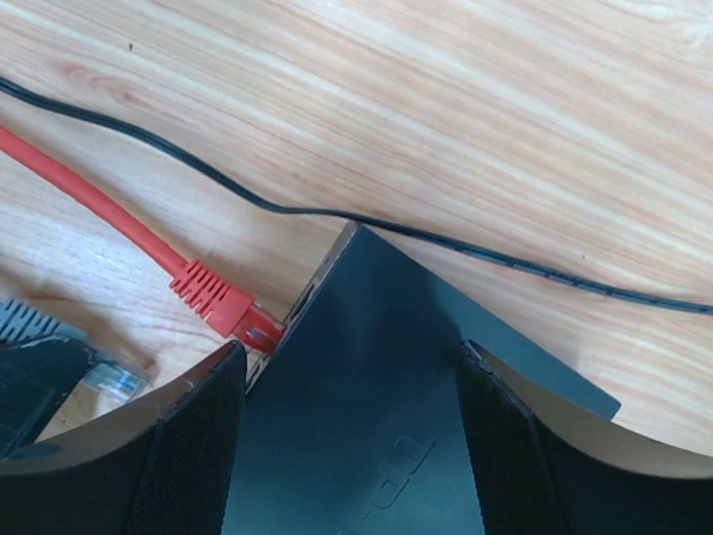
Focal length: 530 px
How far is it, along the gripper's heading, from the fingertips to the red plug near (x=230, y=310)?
0.4 in

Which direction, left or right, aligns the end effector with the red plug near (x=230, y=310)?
left

